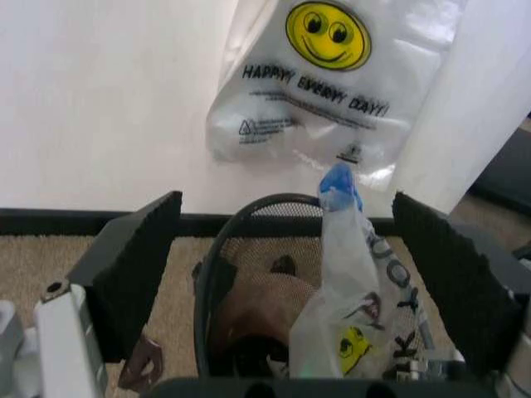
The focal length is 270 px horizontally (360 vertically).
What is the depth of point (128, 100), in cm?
39.3
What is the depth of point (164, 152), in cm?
45.3
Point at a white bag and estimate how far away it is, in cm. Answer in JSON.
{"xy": [327, 80], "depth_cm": 39.3}
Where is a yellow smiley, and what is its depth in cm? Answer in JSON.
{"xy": [328, 36], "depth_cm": 36.5}
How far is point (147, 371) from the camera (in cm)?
42.9
